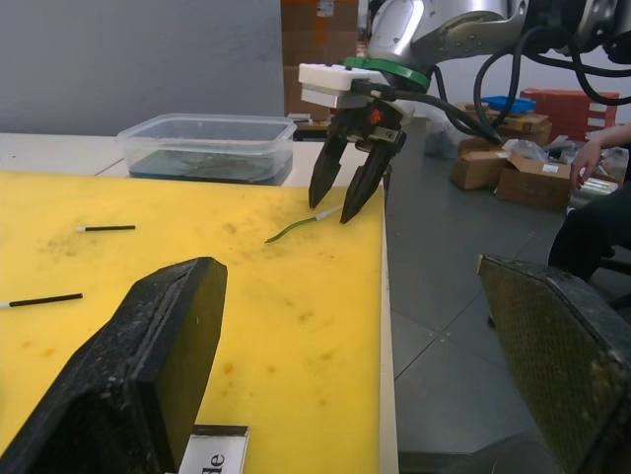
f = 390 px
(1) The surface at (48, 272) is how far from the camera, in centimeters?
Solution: The camera is 29 cm from the surface at (48, 272).
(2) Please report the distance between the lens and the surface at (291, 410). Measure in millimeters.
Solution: It's roughly 191 mm from the lens.
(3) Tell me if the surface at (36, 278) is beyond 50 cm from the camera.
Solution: Nope.
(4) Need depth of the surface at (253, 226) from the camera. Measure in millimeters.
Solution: Estimated at 350 mm.
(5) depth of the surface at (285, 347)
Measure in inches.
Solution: Somewhere near 9 in.
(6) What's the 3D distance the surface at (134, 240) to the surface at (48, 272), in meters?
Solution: approx 0.07 m
